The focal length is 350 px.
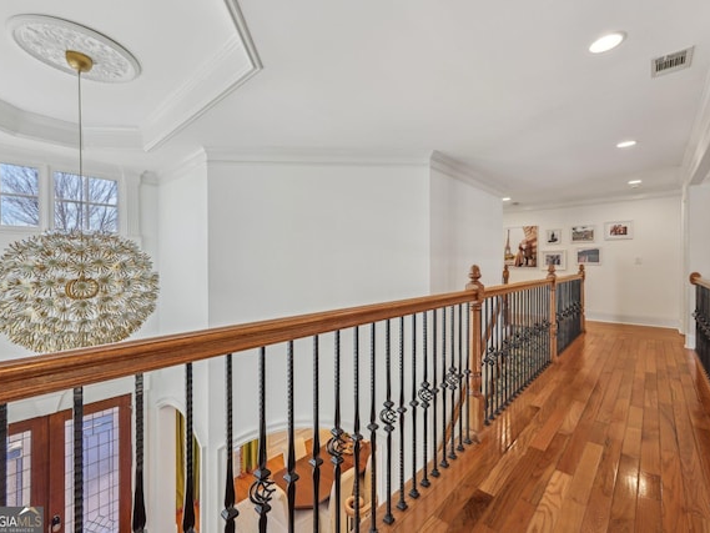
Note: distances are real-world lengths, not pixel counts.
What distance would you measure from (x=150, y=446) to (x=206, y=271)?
272cm

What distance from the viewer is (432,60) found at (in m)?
2.05

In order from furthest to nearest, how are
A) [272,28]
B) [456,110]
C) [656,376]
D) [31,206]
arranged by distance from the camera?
[31,206], [656,376], [456,110], [272,28]

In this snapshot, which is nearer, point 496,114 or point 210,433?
point 496,114

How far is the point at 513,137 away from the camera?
10.6ft

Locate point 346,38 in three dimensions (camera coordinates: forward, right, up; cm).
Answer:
(187, -5, 122)

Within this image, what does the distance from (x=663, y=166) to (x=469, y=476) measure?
462 centimetres

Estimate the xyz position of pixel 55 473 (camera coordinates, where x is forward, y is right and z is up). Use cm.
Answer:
(376, -316, -219)

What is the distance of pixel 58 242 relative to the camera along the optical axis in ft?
7.16

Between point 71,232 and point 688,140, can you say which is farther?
point 688,140

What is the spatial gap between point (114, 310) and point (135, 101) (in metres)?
1.67

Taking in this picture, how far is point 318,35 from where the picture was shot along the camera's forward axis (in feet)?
6.08

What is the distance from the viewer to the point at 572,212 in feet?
21.2

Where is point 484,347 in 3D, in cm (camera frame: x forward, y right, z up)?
(277, 104, -65)

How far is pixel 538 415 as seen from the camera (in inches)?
96.6

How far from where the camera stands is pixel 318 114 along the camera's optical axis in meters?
2.76

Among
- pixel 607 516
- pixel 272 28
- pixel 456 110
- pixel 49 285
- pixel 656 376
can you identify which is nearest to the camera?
pixel 607 516

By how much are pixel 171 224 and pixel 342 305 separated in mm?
2426

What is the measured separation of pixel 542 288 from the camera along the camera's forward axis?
11.3 ft

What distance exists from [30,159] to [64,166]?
0.28 meters

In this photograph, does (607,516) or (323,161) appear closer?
(607,516)

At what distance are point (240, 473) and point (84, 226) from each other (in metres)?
4.13

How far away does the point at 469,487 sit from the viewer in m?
1.70
